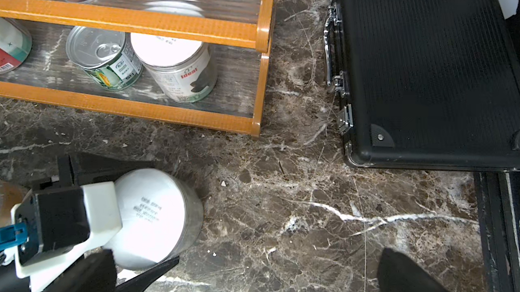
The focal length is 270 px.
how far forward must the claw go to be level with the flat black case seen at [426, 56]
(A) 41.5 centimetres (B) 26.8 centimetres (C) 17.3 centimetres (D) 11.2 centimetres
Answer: (B)
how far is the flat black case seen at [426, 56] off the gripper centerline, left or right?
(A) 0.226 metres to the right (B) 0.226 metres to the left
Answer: (A)
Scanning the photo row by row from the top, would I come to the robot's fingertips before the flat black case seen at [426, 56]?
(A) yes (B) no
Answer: (B)
